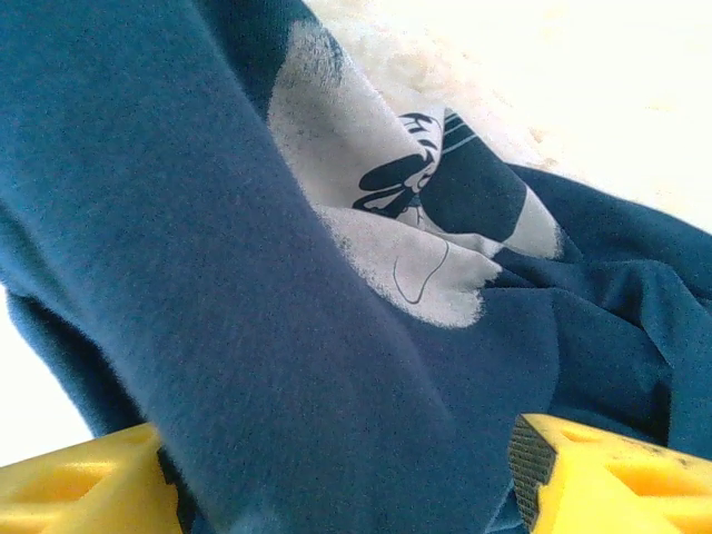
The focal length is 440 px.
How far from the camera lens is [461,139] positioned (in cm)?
22.4

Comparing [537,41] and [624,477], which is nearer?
[624,477]

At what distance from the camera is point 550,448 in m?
0.075

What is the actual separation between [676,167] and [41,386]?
0.407 m

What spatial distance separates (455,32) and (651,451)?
0.314 metres

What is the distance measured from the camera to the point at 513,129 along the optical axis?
0.937 ft

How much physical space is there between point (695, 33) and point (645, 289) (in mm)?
218

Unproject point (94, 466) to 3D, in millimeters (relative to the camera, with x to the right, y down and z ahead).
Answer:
(-42, 32, 70)

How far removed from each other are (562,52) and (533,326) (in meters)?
0.213

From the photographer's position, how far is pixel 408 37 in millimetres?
313

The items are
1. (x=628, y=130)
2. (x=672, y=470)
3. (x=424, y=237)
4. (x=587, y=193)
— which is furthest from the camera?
(x=628, y=130)

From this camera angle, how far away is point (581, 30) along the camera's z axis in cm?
30.6

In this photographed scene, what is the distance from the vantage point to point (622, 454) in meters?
0.071

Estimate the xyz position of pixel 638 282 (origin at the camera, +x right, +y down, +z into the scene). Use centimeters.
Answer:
(13.5, 0.5, 20.8)

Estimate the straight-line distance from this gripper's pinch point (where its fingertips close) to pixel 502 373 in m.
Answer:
0.105

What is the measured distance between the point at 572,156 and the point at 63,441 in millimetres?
347

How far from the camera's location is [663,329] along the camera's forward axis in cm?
20.2

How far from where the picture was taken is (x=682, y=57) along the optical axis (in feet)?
0.964

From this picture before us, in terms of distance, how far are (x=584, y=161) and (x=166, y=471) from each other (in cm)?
28.7

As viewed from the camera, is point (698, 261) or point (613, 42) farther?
point (613, 42)

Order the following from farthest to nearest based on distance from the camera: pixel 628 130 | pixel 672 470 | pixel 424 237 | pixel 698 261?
1. pixel 628 130
2. pixel 698 261
3. pixel 424 237
4. pixel 672 470

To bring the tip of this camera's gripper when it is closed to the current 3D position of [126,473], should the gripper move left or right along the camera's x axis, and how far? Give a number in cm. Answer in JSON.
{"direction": "left", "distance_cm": 3.6}

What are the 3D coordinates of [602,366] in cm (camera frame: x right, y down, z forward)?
(11.7, 4.5, 20.6)

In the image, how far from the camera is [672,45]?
0.297 metres

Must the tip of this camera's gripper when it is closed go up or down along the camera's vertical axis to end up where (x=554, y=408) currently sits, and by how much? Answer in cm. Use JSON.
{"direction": "down", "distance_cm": 2.9}

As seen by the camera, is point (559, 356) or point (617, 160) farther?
point (617, 160)

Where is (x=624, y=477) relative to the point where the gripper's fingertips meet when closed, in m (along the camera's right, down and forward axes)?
(0.043, -0.002, -0.023)
